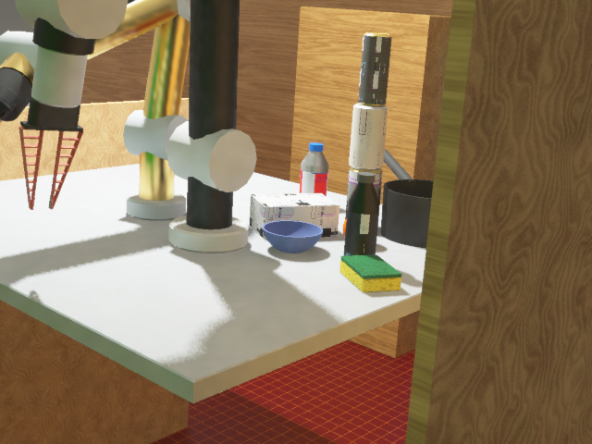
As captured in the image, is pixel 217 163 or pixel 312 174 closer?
pixel 217 163

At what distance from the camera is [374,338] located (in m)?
3.085

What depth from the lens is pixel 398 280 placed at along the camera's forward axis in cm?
128.2

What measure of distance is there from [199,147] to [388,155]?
0.534 meters

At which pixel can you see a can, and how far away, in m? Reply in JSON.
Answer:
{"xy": [375, 69], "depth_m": 1.532}

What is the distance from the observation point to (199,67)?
53.63 inches

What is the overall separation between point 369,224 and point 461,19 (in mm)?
753

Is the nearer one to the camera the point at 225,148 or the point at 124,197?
the point at 225,148

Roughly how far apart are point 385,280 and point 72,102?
53.4 cm

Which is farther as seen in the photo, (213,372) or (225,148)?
(225,148)

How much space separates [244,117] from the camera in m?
5.559

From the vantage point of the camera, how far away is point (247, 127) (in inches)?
218.94

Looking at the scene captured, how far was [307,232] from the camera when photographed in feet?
4.913

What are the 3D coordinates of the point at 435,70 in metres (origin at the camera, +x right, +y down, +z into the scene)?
(0.475, -0.516, 2.811)

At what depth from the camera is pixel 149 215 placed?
158.8 centimetres

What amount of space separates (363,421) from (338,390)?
0.211 m

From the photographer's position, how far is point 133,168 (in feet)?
6.719

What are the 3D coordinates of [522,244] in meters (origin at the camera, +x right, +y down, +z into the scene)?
(0.215, 0.022, 0.781)

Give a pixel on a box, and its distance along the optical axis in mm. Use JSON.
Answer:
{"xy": [294, 211], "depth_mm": 1523}
